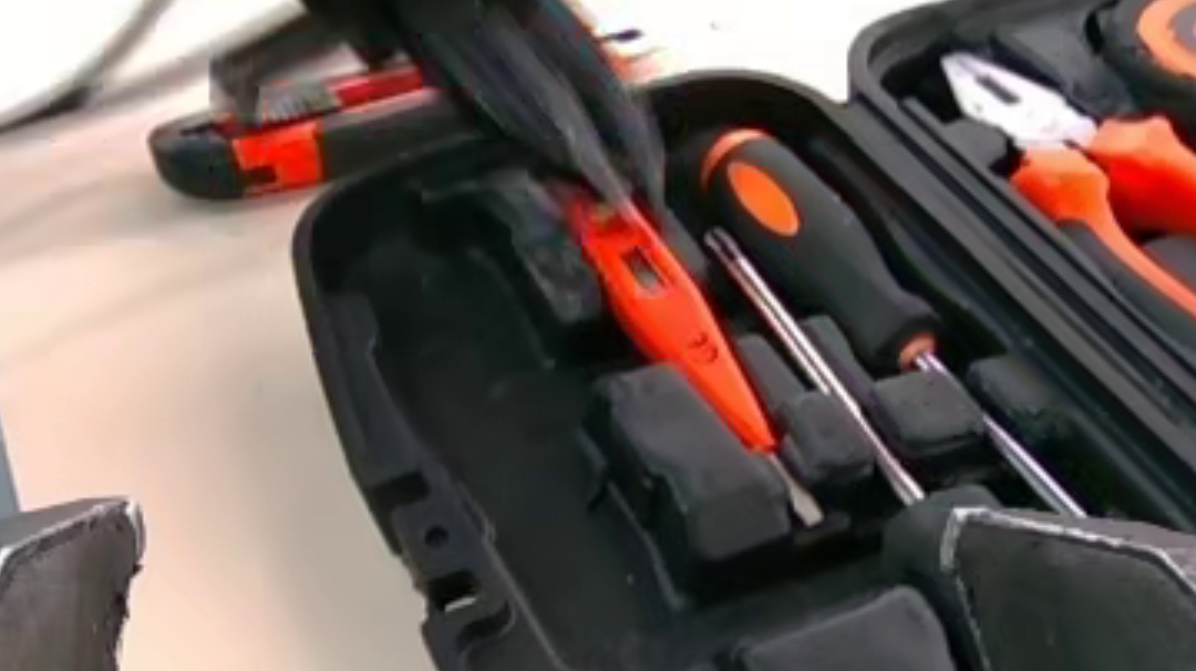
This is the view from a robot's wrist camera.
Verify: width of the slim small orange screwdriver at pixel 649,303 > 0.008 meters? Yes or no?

Yes

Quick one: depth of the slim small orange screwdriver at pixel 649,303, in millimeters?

About 288 millimeters

